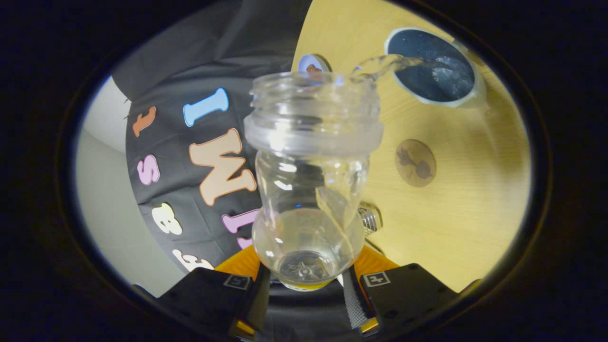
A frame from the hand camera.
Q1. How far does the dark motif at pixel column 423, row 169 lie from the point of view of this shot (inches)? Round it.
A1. It's roughly 8 in from the lens.

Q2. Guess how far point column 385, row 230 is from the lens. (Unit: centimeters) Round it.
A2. Estimated at 37 cm.

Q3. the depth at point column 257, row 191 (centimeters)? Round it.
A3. Roughly 73 cm.

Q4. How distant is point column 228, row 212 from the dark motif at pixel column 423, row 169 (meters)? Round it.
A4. Looks like 0.83 m.

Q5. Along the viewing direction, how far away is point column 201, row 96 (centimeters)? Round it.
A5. Approximately 63 cm.

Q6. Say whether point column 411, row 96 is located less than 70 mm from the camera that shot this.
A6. Nope

